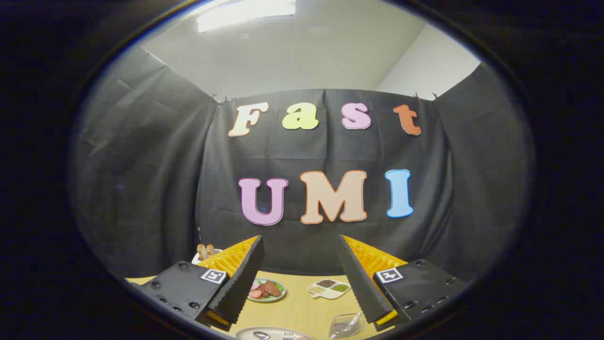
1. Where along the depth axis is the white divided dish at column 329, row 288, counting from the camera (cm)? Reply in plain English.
From where the picture was taken, the white divided dish at column 329, row 288 is about 47.9 cm away.
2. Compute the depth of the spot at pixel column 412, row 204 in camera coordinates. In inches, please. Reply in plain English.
The spot at pixel column 412, row 204 sits 26.0 in from the camera.
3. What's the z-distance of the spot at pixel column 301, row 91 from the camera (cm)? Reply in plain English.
From the lens, the spot at pixel column 301, row 91 is about 88.5 cm away.
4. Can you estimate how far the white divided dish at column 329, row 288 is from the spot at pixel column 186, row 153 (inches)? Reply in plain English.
The straight-line distance between the spot at pixel column 186, row 153 and the white divided dish at column 329, row 288 is 45.7 in.
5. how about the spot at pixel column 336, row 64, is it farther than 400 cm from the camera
no
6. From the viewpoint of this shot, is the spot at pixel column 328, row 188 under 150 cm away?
yes
